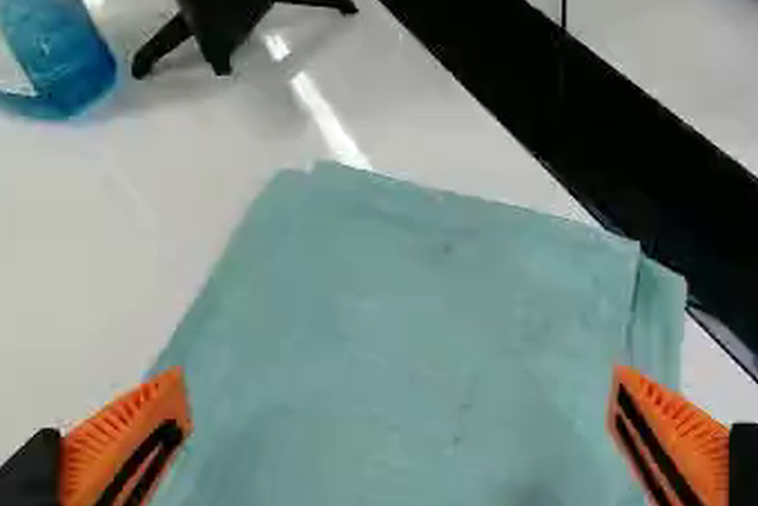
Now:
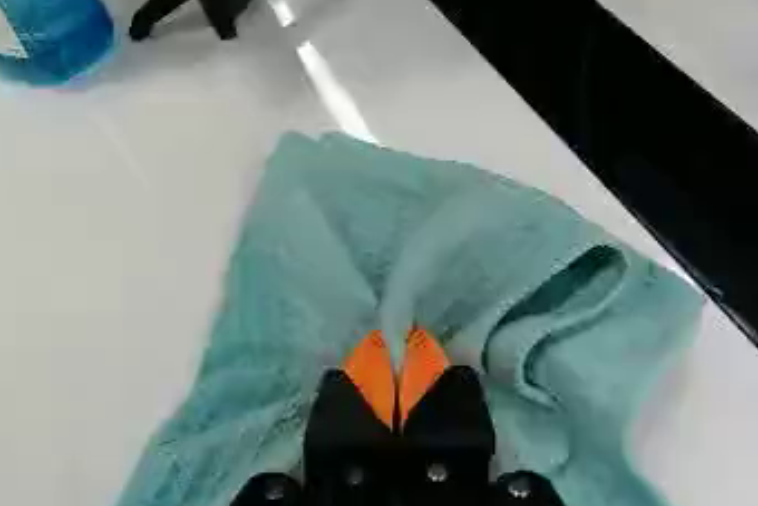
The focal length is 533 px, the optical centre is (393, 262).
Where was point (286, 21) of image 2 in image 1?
[279, 56]
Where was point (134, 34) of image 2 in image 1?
[136, 72]
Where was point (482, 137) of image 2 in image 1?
[463, 159]
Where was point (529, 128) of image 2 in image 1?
[506, 150]
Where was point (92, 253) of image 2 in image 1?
[97, 275]
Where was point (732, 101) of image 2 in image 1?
[696, 121]
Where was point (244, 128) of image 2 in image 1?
[239, 156]
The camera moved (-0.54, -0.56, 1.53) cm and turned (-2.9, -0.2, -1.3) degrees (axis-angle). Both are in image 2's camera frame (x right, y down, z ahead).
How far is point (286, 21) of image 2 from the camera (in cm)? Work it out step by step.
In image 1: (279, 56)
Lens distortion: small
With the camera's turn undone = (279, 56) rotated by (2.9, 0.2, 1.3) degrees = (284, 22)
Shift in x = 284 - 286 = -2 px, too small to triangulate
Estimated depth ≈ 32.5 cm
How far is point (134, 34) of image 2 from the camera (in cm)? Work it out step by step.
In image 1: (136, 72)
Lens distortion: small
With the camera's turn undone = (136, 72) rotated by (2.9, 0.2, 1.3) degrees = (138, 35)
Shift in x = 138 - 134 = 4 px, too small to triangulate
Estimated depth ≈ 31.2 cm
